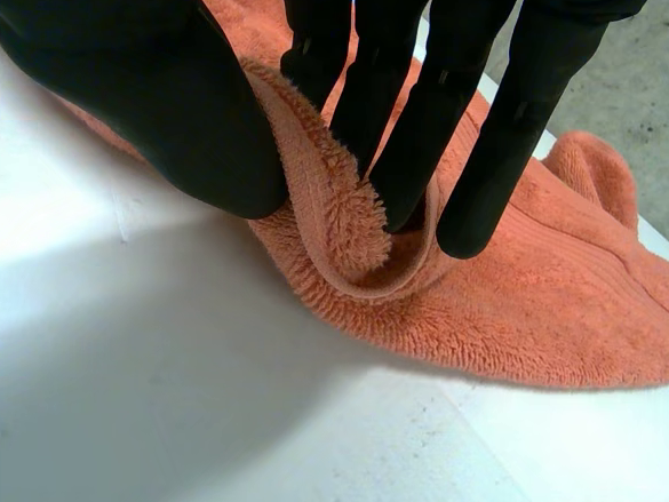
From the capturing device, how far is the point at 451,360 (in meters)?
0.175

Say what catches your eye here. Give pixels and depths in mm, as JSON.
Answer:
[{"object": "bench", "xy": [193, 408], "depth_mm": 125}]

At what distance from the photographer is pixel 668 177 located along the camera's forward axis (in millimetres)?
557

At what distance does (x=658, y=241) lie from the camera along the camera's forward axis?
54.5cm

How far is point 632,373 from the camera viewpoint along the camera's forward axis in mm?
229

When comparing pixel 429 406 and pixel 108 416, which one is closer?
pixel 108 416

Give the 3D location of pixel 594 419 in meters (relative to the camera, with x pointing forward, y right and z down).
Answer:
(0.211, 0.120, 0.078)

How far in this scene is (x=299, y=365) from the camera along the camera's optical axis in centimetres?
15.0

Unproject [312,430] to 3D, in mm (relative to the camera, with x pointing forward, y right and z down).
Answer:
(137, -7, 54)

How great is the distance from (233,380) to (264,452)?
0.074 feet

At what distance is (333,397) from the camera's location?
148mm

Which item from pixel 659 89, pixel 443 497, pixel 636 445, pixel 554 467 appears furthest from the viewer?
pixel 659 89

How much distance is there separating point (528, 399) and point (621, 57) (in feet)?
1.789

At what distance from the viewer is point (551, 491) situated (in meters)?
0.172

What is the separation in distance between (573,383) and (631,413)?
0.182 feet

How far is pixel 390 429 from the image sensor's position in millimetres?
151

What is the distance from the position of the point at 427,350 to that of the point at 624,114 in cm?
55.8

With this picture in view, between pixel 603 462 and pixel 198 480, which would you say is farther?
pixel 603 462
